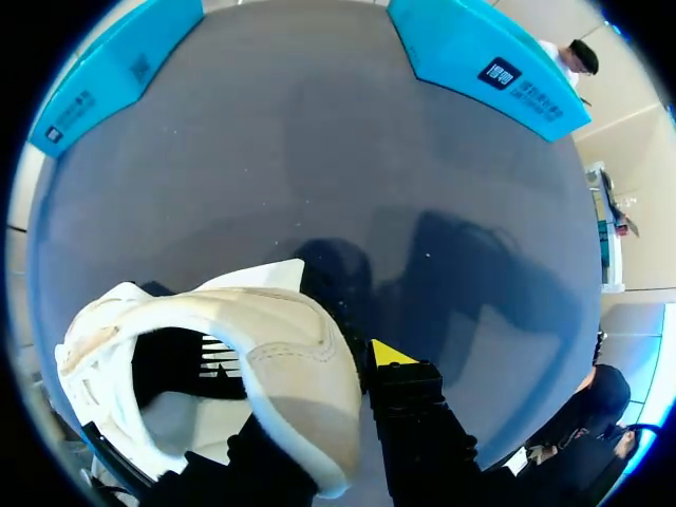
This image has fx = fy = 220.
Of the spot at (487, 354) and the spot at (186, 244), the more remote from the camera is the spot at (487, 354).
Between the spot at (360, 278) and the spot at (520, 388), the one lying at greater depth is the spot at (520, 388).
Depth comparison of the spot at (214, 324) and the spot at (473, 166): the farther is the spot at (473, 166).
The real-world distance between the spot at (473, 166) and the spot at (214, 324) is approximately 28.5 centimetres.
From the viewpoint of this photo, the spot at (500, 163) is 23.7 centimetres away.
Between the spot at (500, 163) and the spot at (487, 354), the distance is 25.0 centimetres.
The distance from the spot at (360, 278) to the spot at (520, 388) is 31.3 centimetres.
